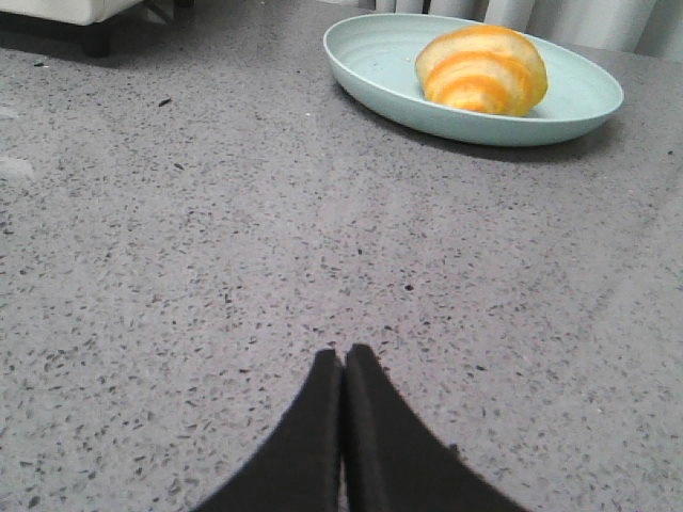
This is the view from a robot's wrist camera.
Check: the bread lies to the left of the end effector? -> No
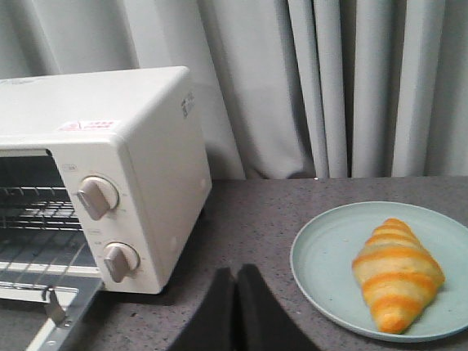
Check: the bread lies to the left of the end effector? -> No
